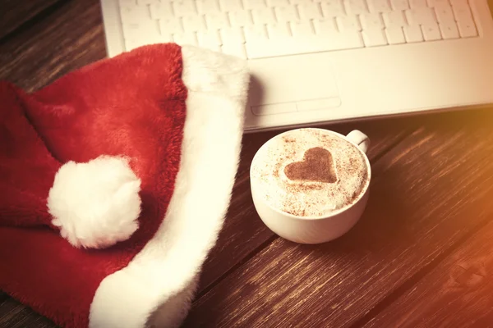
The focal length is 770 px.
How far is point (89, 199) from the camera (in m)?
0.572
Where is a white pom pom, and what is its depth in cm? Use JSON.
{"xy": [95, 202], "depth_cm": 57.0}
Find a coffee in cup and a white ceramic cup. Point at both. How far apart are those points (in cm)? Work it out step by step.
Coffee in cup: pixel (310, 179), depth: about 58.5 cm
White ceramic cup: pixel (315, 223), depth: about 57.6 cm
Difference across the image: about 3.3 cm
Depth difference = 58.5 - 57.6 = 0.9 cm
Distance = sqrt(difference across the image^2 + depth difference^2) = sqrt(3.3^2 + 0.9^2) = 3.4 cm
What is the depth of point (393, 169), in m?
0.663
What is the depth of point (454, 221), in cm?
63.2
